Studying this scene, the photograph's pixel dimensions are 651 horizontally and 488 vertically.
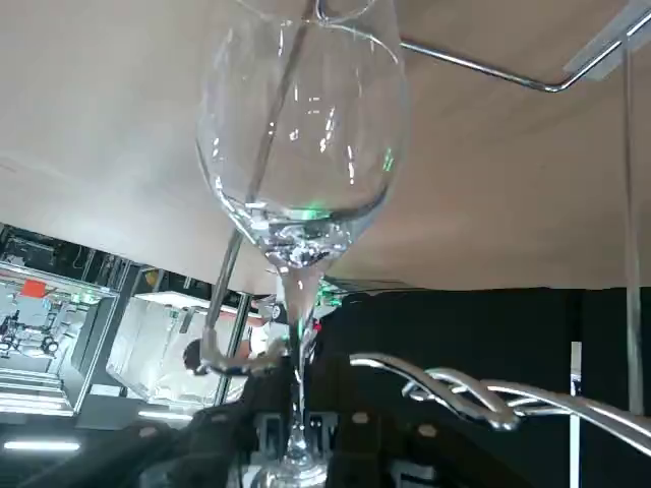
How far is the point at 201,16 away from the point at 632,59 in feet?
1.044

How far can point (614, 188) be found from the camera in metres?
0.421

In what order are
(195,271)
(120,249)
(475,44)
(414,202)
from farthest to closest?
(195,271)
(120,249)
(414,202)
(475,44)

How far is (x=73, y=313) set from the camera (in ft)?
15.866

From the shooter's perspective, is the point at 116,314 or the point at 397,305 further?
the point at 116,314

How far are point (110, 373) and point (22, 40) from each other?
5.230 m

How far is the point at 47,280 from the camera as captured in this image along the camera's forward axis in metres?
4.111

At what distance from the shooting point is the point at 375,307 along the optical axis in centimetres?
121.2

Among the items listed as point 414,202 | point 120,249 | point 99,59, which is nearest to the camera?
point 99,59

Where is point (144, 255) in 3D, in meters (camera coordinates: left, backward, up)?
(0.634, -1.353, -0.026)

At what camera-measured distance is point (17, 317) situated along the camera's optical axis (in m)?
4.499

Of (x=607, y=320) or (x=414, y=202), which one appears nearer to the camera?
(x=414, y=202)

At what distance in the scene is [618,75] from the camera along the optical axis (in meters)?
0.285

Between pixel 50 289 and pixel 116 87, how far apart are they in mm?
5053

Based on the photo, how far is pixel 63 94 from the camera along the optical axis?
18.04 inches

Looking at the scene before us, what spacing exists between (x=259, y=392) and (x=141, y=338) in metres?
4.593

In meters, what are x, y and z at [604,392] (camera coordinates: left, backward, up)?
(-0.808, -1.141, -0.424)

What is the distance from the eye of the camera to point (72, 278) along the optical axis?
166.68 inches

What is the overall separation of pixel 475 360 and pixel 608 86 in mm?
1026

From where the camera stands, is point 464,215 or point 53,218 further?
point 53,218

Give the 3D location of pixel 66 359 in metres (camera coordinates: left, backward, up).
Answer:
(3.274, -4.870, -1.391)

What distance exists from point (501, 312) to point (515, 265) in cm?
56.9

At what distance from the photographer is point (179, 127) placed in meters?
0.479
